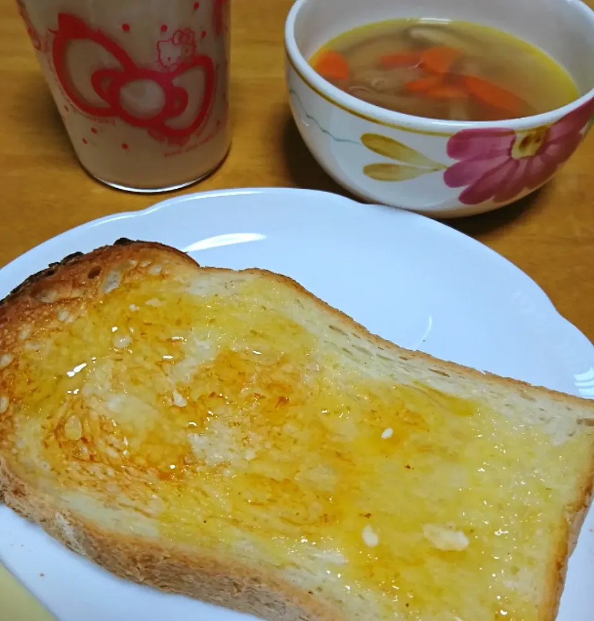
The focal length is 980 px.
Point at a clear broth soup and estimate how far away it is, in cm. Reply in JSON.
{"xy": [446, 71], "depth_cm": 37.2}
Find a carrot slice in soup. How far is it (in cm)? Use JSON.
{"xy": [493, 94], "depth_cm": 36.4}
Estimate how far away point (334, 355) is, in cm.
31.3
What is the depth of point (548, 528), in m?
0.286
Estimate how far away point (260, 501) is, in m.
0.290
